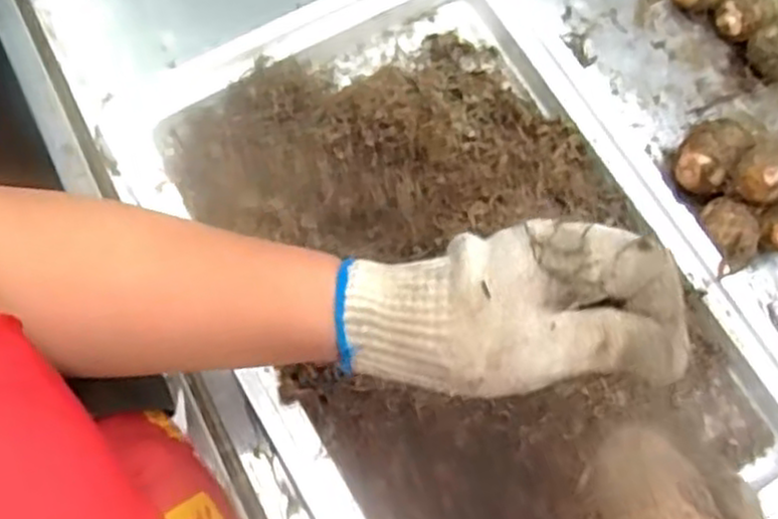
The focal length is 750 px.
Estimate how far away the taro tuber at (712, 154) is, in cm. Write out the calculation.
Edges: (734, 120), (684, 193)
True size ≈ 6.3 cm
Size in the image = √((734 - 684)² + (193 - 120)²) = 88 px
Depth = focal length × true size / size in the image = 750 × 6.3 / 88 = 53.7 cm
